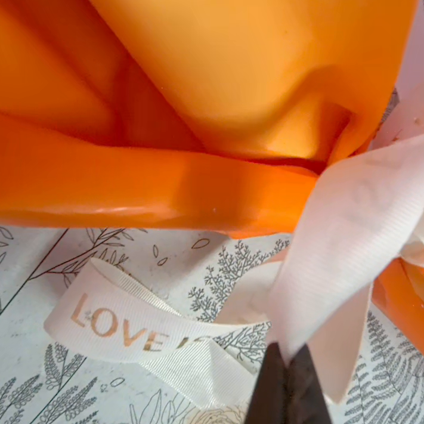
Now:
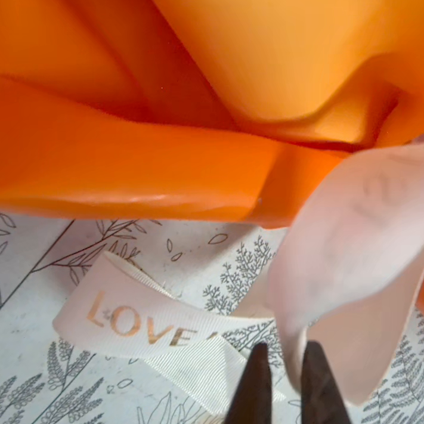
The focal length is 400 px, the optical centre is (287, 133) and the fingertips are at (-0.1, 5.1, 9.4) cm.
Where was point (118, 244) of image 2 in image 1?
[107, 251]
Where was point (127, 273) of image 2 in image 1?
[109, 278]
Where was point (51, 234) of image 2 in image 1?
[46, 244]
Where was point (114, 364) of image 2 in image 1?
[106, 364]
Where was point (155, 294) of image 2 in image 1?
[132, 298]
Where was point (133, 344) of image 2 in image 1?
[111, 345]
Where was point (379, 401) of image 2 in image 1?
[361, 393]
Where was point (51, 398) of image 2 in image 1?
[49, 397]
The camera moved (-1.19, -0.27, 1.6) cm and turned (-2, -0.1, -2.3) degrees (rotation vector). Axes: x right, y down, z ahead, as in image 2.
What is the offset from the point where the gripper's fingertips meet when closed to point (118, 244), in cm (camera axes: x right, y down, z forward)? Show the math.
Match in image 1: (107, 251)
Lens distortion: small, but non-square pixels can throw off triangulation
Depth by eye ≈ 15.8 cm
Right of the camera ≈ -6.7 cm
Down from the camera ≈ 4.0 cm
Offset = (right, down, depth) - fingertips = (-6.7, 4.0, 15.8) - (-0.1, 5.1, 9.4) = (-6.6, -1.1, 6.4) cm
Is that point where the fingertips would close? no
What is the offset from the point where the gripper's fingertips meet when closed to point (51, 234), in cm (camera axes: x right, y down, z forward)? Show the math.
Match in image 1: (46, 244)
Lens distortion: small, but non-square pixels can throw off triangulation
Depth by eye ≈ 15.0 cm
Right of the camera ≈ -8.8 cm
Down from the camera ≈ 3.5 cm
Offset = (right, down, depth) - fingertips = (-8.8, 3.5, 15.0) - (-0.1, 5.1, 9.4) = (-8.7, -1.6, 5.6) cm
Is that point where the fingertips would close? no
